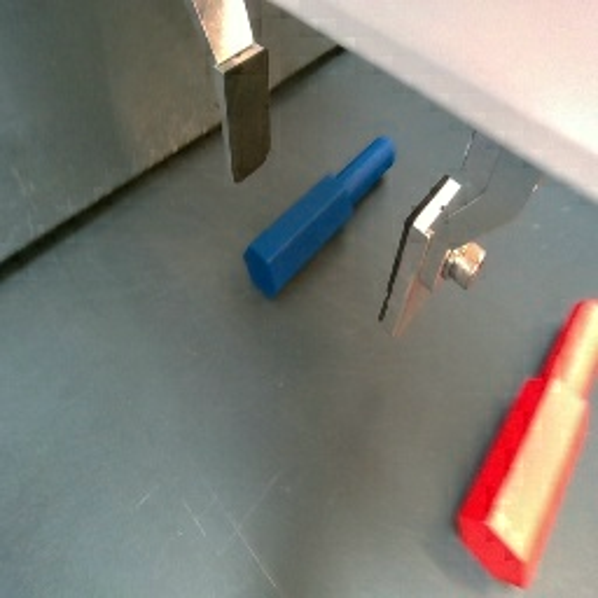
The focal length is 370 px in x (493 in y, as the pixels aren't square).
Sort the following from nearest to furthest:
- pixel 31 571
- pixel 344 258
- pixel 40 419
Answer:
pixel 31 571 < pixel 40 419 < pixel 344 258

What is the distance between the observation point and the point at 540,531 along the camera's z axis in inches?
4.39

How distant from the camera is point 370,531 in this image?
12.7cm

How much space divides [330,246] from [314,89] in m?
0.116

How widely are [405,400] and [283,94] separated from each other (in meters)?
0.182

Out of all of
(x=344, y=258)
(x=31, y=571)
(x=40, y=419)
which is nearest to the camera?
(x=31, y=571)

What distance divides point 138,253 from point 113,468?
0.082 m

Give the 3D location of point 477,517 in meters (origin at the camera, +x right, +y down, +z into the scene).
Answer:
(0.059, 0.052, 0.115)

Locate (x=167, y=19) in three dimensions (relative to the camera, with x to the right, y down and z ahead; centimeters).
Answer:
(-7.0, -11.9, 20.4)

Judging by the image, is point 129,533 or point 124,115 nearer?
point 129,533

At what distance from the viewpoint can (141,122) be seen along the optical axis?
20.0cm

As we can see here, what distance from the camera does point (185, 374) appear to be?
0.153 m

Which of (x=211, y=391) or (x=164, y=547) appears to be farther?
(x=211, y=391)

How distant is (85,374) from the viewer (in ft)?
0.497

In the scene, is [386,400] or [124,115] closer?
[386,400]

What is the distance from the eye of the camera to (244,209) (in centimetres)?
20.1

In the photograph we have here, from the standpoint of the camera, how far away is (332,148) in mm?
229

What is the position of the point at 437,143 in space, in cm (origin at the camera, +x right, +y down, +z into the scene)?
(9.5, -7.7, 23.6)

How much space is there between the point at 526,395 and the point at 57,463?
0.584ft

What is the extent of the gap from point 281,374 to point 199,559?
0.195ft

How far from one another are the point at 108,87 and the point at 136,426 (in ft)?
0.441

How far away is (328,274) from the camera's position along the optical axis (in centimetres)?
18.1

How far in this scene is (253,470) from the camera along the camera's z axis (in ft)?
0.446
